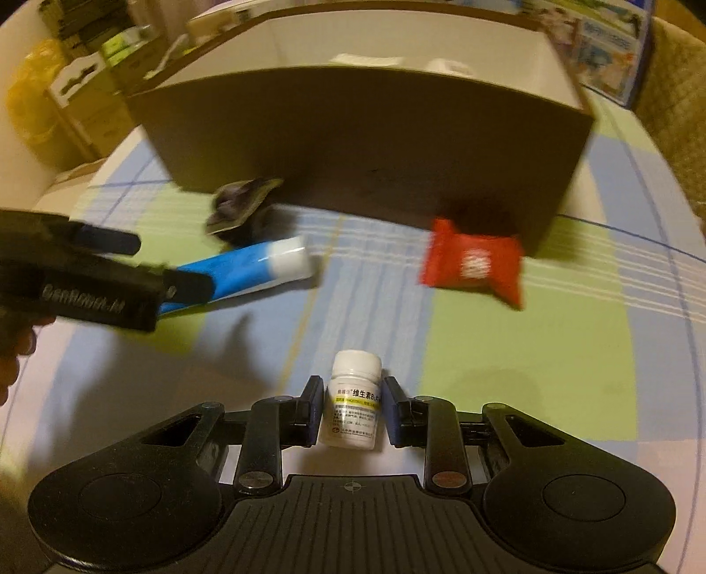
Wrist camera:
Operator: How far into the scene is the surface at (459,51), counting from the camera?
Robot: Somewhere near 278 millimetres.
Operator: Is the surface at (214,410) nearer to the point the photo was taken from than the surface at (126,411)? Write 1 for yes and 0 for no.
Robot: 1
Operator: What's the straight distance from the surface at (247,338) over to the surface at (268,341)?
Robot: The distance is about 15 millimetres.
